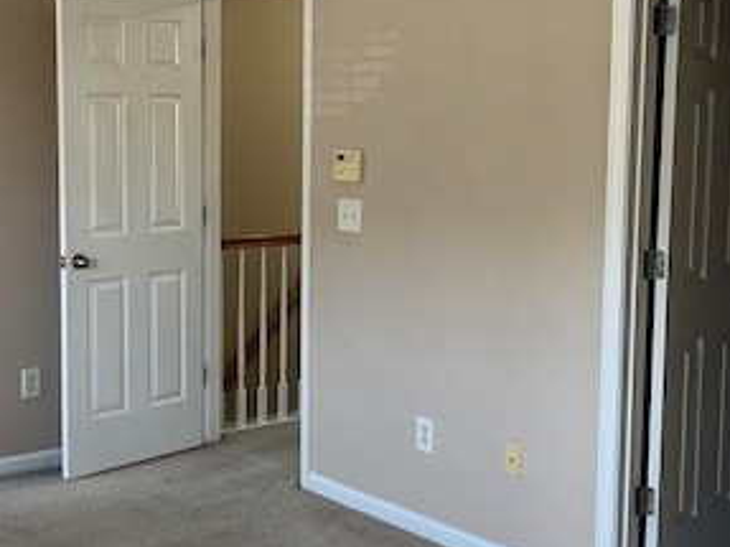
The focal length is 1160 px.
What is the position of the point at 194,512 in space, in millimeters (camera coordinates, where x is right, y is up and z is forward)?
(-652, -910, 4410)

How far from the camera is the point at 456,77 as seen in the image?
13.0 ft

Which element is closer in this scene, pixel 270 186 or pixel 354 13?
pixel 354 13

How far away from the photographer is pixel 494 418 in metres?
3.98

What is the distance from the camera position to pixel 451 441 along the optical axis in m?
4.13

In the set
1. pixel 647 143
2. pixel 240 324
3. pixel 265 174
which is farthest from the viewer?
pixel 265 174

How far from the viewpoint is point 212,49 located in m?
5.09

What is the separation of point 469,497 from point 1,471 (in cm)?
197

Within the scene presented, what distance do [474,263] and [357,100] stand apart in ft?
2.66

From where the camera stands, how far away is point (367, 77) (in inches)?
169

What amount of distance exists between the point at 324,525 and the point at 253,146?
10.1 ft

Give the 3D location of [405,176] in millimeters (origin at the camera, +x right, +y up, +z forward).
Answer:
(142, 348, 4185)

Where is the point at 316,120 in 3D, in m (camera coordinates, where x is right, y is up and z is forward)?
(-0.19, 0.60, 4.50)

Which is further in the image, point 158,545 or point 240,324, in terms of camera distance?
point 240,324

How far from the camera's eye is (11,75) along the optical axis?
15.1ft

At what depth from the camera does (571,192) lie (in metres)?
3.69

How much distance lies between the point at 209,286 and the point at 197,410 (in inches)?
22.4

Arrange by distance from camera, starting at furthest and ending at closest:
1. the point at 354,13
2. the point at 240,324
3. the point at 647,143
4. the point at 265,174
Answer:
1. the point at 265,174
2. the point at 240,324
3. the point at 354,13
4. the point at 647,143

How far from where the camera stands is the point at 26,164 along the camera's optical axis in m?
4.70

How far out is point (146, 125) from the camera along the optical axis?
15.9ft

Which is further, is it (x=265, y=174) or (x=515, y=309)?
(x=265, y=174)

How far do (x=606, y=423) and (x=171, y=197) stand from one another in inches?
86.6

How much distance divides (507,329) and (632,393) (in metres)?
0.46
